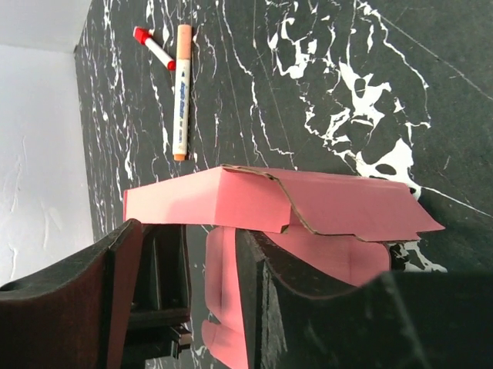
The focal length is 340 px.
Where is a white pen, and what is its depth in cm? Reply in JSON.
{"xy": [183, 46], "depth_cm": 29.9}
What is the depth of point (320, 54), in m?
0.183
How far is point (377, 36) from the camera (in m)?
0.155
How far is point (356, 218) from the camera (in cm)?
12.1
